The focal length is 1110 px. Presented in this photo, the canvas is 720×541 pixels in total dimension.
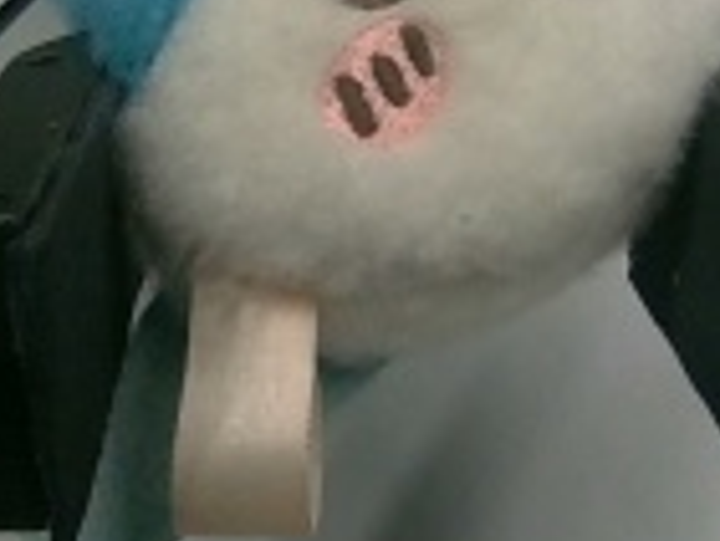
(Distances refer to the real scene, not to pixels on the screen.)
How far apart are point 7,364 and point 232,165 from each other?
1.9 centimetres

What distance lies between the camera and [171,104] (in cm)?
7.6

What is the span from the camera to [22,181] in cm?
6.9

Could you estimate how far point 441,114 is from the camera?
7.1 centimetres

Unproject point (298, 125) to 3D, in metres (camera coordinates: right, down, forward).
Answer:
(-0.004, -0.010, 0.072)

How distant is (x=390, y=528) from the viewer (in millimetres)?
126

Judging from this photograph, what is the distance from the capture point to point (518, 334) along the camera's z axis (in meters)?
0.138

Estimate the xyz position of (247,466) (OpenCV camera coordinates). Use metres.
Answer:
(-0.007, 0.013, 0.074)

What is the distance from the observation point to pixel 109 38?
8.1 cm

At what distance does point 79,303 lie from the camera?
76mm

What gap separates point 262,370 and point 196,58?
0.022 meters

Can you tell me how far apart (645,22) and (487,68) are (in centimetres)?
1.2

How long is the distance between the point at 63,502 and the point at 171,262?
0.018m

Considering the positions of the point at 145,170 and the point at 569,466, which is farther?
the point at 569,466

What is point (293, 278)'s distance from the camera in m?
0.074

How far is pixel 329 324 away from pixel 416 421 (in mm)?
57

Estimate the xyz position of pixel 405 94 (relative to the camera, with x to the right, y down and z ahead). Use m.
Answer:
(0.003, -0.012, 0.071)

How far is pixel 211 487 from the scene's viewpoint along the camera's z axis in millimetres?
74

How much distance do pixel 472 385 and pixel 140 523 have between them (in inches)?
2.10
